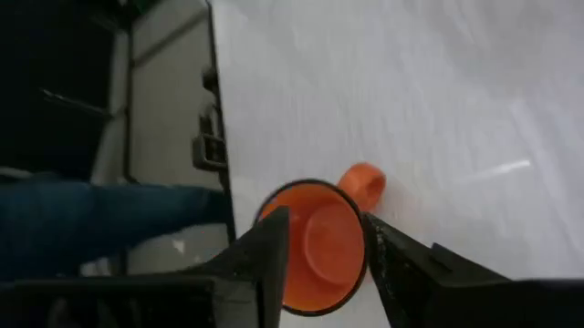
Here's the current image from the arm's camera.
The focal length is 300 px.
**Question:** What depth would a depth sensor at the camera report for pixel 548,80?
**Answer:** About 10.3 inches

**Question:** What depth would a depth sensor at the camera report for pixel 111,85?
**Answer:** About 100.2 inches

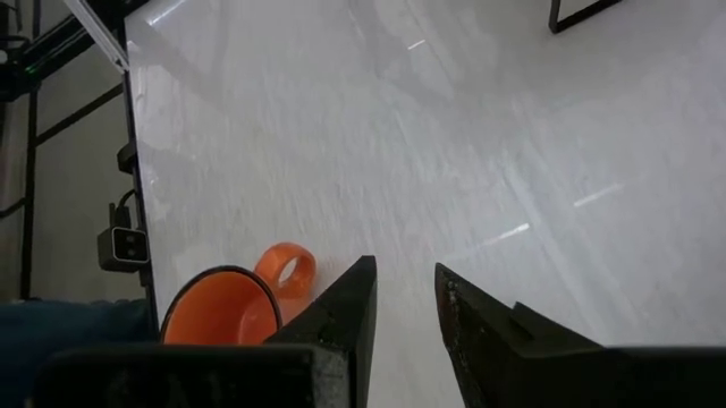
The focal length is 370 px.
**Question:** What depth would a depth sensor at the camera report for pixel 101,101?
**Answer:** About 81.4 inches

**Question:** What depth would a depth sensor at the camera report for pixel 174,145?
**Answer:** About 19.3 inches

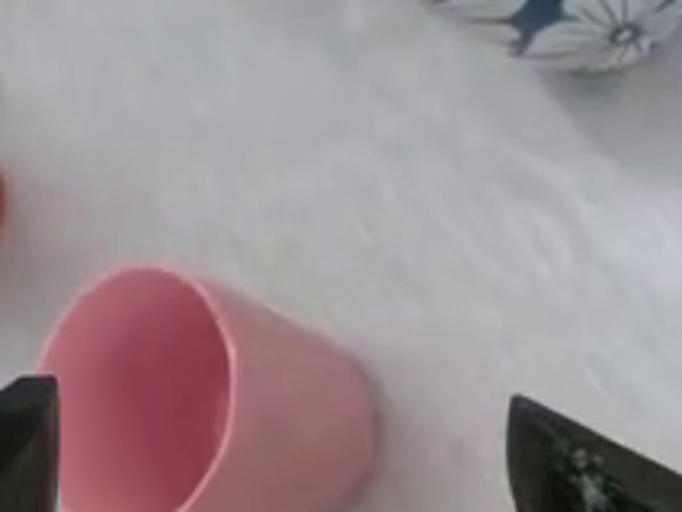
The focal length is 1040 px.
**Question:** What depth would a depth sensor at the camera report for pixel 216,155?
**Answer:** About 18.1 inches

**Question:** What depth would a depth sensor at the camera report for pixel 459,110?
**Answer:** About 15.6 inches

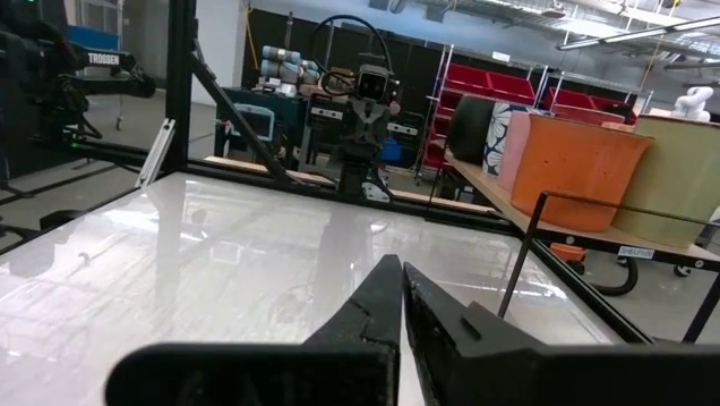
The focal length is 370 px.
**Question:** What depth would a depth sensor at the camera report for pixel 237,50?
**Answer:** About 196.9 inches

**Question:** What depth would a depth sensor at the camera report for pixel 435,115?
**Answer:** About 170.9 inches

